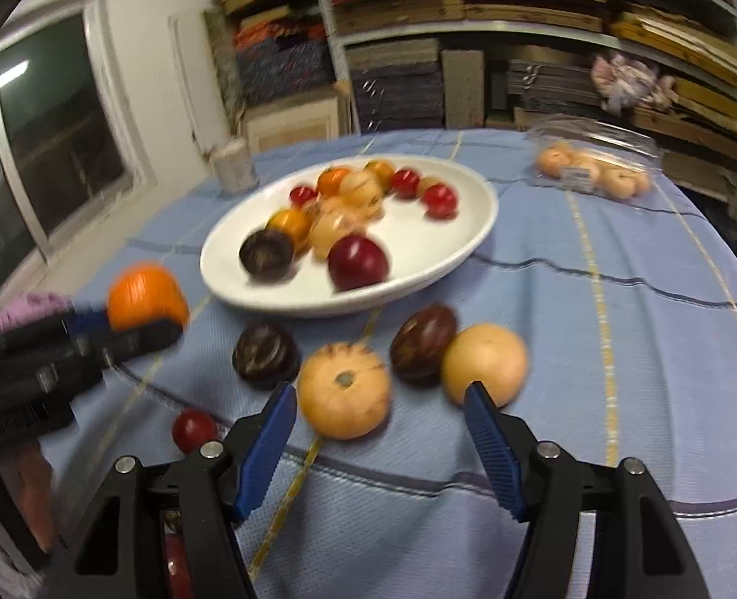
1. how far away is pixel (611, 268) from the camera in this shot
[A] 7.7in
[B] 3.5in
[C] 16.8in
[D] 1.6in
A
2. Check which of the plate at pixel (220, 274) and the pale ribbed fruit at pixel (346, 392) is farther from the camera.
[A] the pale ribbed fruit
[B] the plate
B
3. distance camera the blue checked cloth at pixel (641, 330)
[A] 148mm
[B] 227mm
A
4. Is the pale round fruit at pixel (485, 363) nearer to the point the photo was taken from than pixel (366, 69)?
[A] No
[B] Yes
B
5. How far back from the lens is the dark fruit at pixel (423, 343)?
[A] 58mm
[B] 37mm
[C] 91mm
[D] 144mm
D
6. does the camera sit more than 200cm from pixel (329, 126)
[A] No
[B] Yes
A
